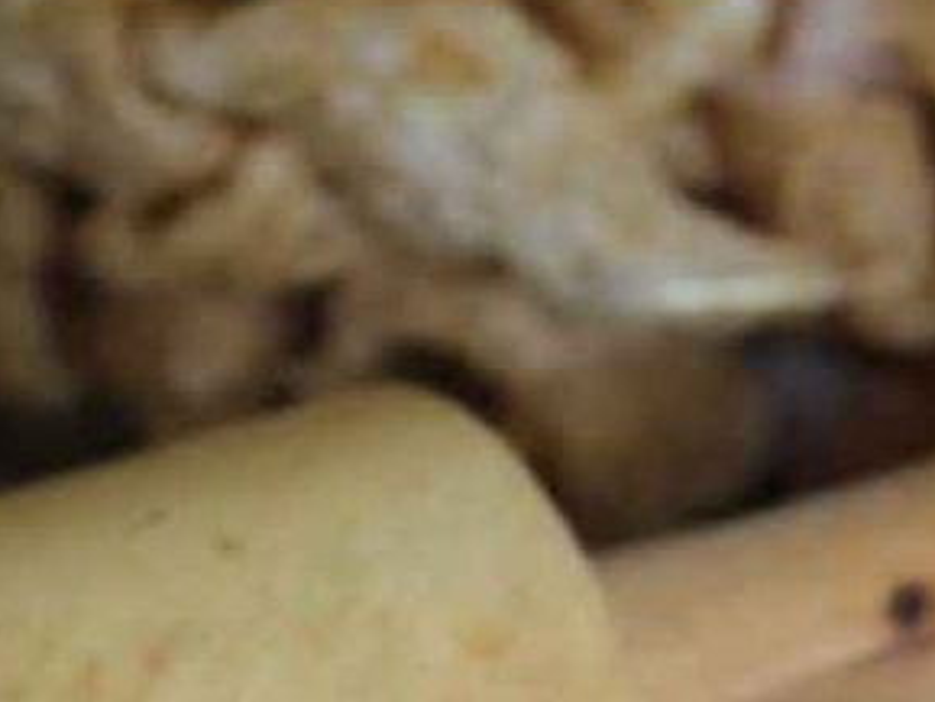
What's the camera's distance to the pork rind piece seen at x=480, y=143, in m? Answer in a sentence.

The camera is 0.513 m from the pork rind piece seen at x=480, y=143.

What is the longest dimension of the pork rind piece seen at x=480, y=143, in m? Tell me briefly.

around 0.059 m

